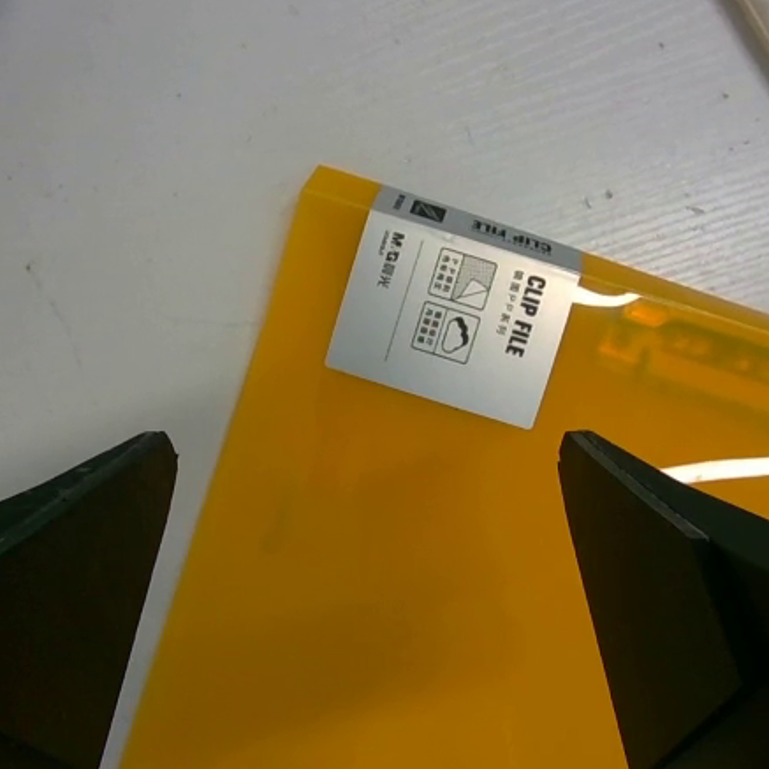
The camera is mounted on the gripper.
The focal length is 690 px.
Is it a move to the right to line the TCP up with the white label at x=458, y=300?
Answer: Yes
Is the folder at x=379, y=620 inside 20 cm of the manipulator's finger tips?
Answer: Yes
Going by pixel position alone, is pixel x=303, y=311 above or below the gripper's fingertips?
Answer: Above
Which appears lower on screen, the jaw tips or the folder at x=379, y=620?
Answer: The folder at x=379, y=620
